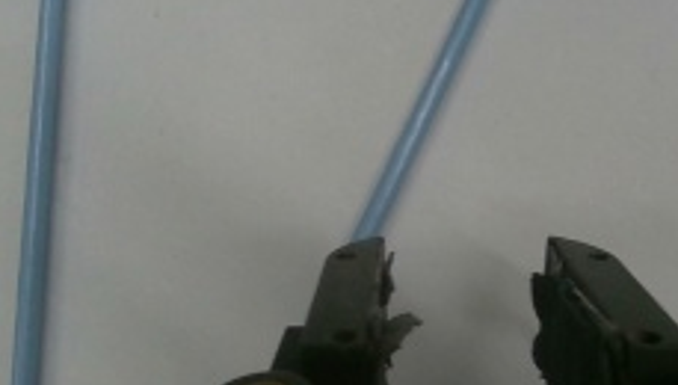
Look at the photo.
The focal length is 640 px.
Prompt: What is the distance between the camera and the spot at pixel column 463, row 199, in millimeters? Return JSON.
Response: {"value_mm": 127}

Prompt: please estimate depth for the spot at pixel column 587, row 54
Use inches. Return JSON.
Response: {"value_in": 4.9}

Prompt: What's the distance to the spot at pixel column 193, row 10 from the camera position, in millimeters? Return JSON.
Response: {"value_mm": 146}

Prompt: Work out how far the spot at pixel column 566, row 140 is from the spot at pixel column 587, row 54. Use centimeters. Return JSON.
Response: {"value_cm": 1.8}

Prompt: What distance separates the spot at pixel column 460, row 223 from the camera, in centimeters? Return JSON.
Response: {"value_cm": 12.6}

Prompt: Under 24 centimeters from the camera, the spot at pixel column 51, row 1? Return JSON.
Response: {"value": true}

